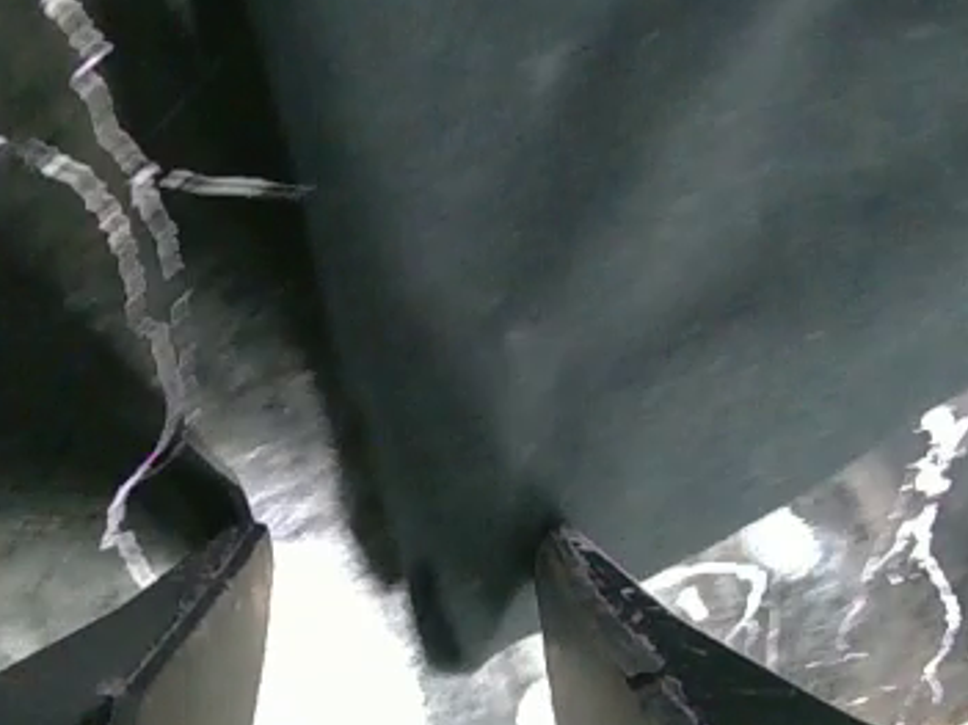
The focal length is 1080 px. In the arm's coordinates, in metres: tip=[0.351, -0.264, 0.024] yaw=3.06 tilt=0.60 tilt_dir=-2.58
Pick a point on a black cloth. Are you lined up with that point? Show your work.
Black cloth: at (732, 89)
Where the gripper would land if it went straight down: (358, 514)
Offset right in the image ≈ 0.045 m
Offset up in the image ≈ 0.061 m
Image right, in the arm's axes = (cos(yaw), sin(yaw)) = (cos(3.06), sin(3.06)) = (-0.997, 0.082)
Image up, in the arm's axes = (-sin(yaw), cos(yaw)) = (-0.082, -0.997)
Move = offset right × image right + offset up × image up = 0.045 × (-0.997, 0.082) + 0.061 × (-0.082, -0.997) = (-0.050, -0.057) m
New position = tip + move = (0.351, -0.264) + (-0.050, -0.057) = (0.301, -0.321) m
Length of the move = √((-0.050)² + (-0.057)²) = 0.076 m
Lined up (within 0.02 m)? 0.076 ≥ 0.02, so no
